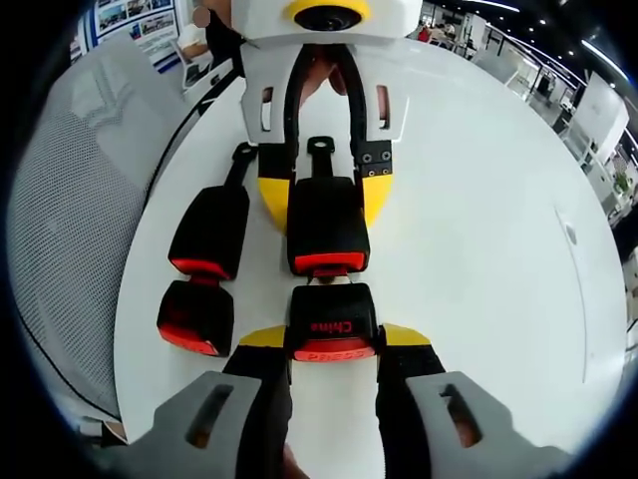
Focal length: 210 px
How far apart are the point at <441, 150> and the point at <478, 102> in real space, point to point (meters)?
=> 0.297
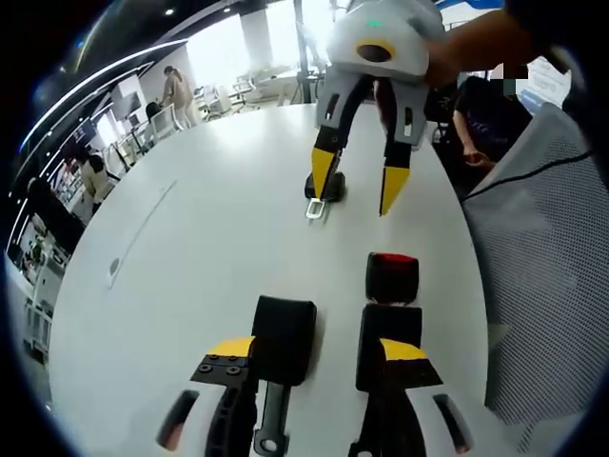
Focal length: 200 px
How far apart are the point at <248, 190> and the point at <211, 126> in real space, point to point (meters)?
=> 0.502
